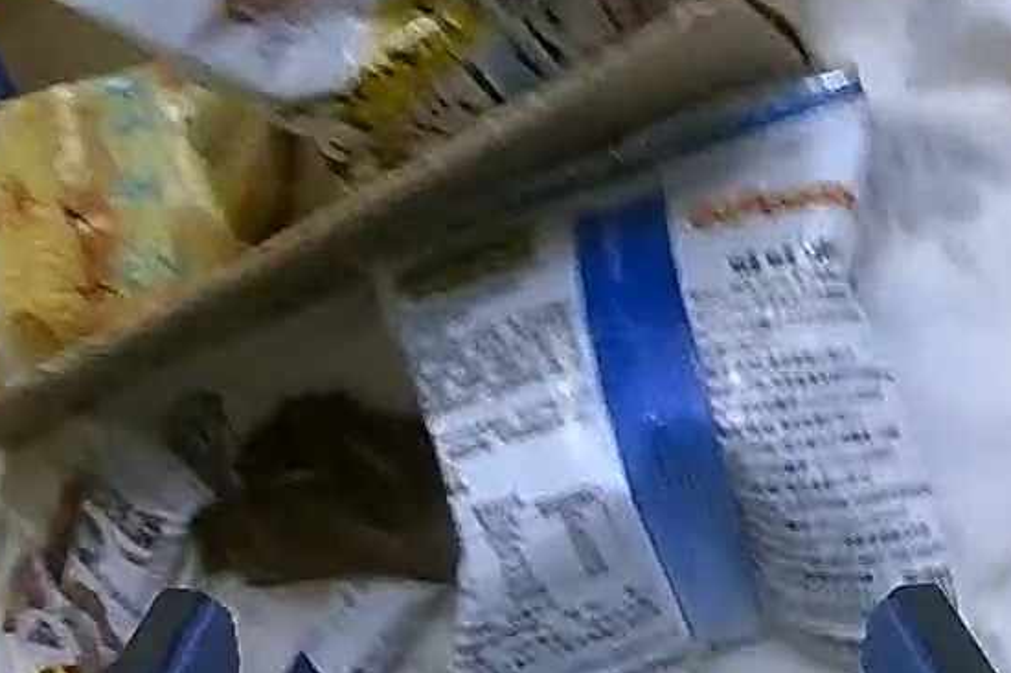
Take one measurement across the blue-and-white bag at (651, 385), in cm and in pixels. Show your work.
Real size ~ 9.4 cm
Edge pixels: (610, 157), (700, 653)
Size in pixels = sqrt((700 - 610)**2 + (653 - 157)**2) = 504 px
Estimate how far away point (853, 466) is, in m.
0.18
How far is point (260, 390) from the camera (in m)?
0.29
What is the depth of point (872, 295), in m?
0.22
